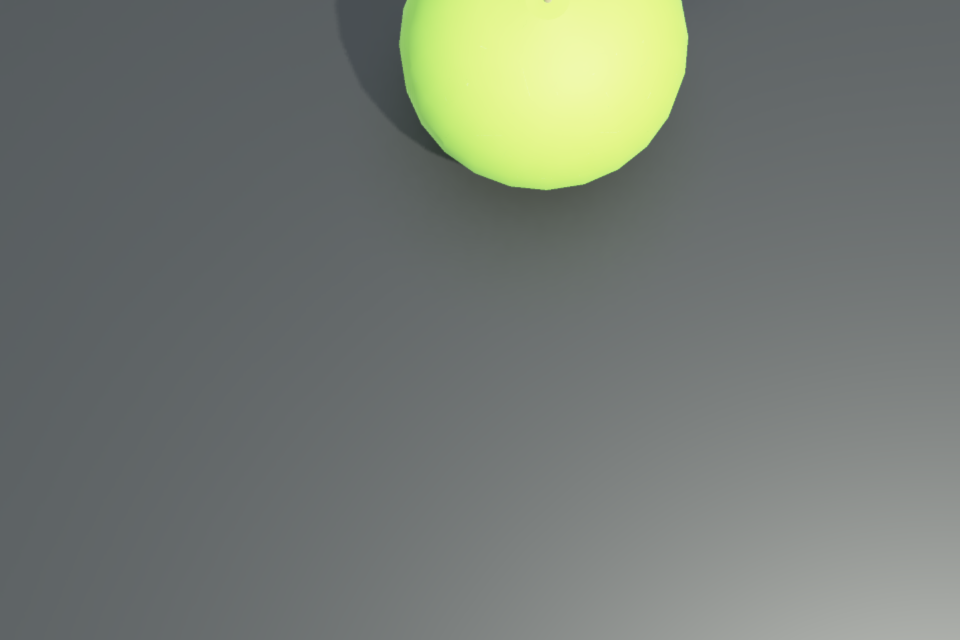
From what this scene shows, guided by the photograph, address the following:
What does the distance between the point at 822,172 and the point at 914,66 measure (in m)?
0.045

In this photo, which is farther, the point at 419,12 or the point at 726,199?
the point at 726,199

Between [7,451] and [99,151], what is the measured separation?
3.77 inches

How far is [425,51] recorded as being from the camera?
1.442 feet

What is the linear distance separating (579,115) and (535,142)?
14mm

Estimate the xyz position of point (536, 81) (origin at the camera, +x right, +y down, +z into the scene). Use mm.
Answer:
(15, -63, 427)

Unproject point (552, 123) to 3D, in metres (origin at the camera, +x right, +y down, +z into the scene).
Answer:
(0.019, -0.053, 0.432)

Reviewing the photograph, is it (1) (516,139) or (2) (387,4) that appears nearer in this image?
(1) (516,139)

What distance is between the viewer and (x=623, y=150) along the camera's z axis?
1.472 feet

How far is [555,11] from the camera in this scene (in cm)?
42.5

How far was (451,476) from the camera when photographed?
1.576 feet

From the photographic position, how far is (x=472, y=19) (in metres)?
0.429

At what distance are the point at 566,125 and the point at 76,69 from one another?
16.6 centimetres

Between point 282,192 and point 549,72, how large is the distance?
0.356ft

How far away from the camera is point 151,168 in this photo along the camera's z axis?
49.7 cm

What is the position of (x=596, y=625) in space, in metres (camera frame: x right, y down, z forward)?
(0.034, 0.090, 0.473)

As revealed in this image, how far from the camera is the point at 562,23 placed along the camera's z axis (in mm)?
425

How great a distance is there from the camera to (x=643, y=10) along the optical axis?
433 millimetres

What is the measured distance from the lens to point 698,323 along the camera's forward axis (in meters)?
0.488

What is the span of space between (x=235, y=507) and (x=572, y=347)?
0.111 m

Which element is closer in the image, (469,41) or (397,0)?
(469,41)
